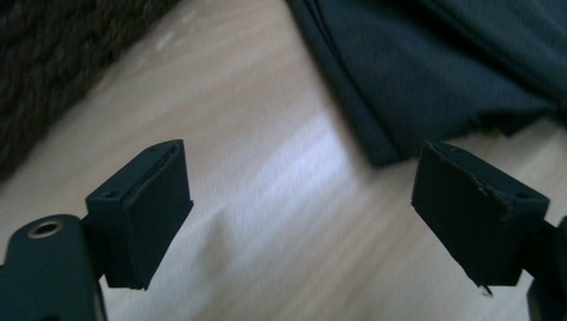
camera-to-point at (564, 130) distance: 155 mm
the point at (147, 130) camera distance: 148 mm
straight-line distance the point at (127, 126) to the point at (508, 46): 207 mm
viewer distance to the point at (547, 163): 146 mm
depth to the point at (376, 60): 162 mm
